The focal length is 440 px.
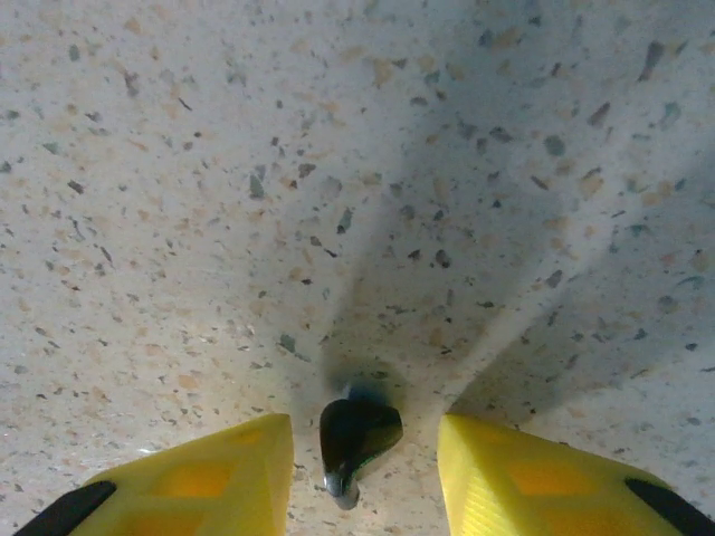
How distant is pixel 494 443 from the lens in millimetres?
74

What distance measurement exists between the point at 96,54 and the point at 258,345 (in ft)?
0.189

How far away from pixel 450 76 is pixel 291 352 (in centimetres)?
5.8

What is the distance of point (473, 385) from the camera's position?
85 mm

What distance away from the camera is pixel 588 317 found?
7.6 cm

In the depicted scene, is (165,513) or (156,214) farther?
(156,214)

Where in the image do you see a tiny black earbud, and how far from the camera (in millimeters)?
(355, 437), 83 millimeters

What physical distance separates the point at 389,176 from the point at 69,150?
57 millimetres

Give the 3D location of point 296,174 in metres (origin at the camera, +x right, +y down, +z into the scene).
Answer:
(-0.010, -0.016, 0.073)

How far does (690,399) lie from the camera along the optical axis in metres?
0.080

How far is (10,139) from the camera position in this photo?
77 mm

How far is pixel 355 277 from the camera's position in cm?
7.9

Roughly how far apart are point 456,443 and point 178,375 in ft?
0.198

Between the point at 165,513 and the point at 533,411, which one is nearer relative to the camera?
the point at 165,513

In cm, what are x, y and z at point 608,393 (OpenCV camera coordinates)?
(4.7, 2.3, 8.2)

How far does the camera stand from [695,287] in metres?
0.071

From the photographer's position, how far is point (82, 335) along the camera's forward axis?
0.311ft
